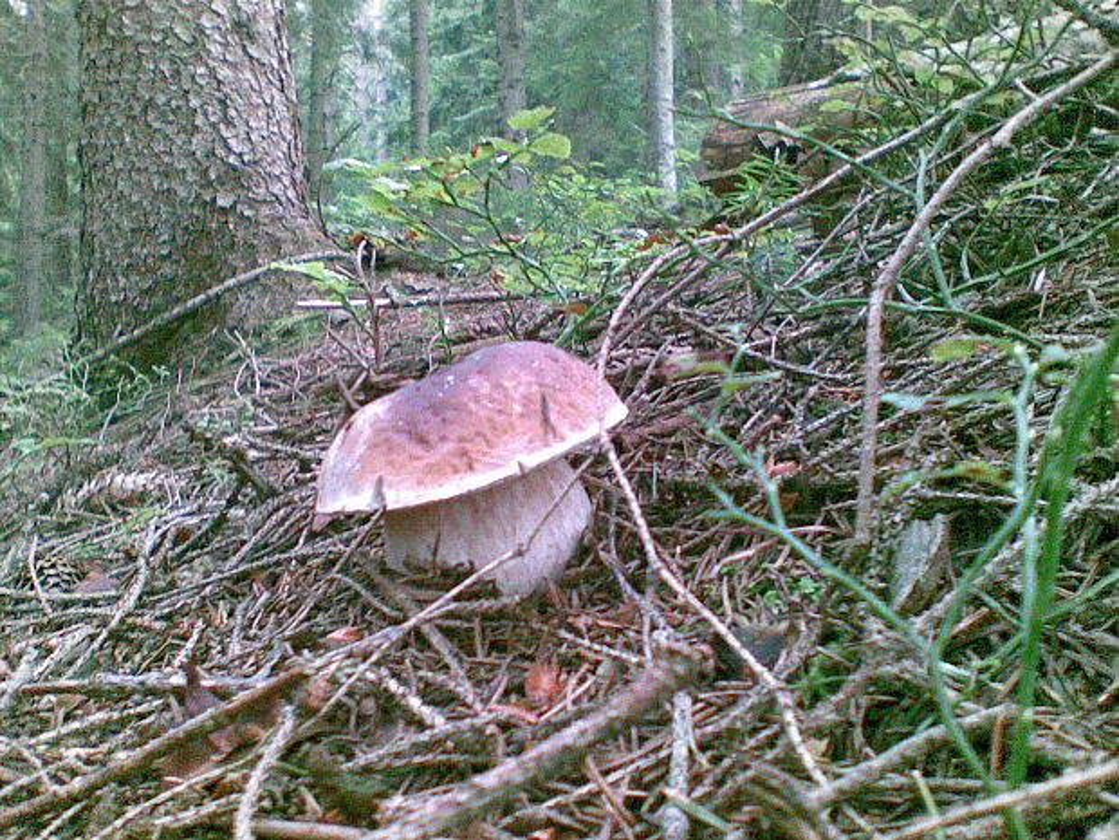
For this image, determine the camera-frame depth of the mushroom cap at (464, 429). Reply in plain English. The camera is 0.335 m from the mushroom cap at (464, 429).
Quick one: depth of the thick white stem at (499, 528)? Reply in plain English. That's 0.358 m.
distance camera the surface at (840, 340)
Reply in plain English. The depth is 0.426 m.
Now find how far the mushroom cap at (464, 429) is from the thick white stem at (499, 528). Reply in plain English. My estimate is 0.049 m.
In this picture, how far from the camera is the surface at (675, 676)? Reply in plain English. 0.234 m from the camera.
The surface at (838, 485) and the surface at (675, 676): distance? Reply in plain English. I'd say 0.153 m.
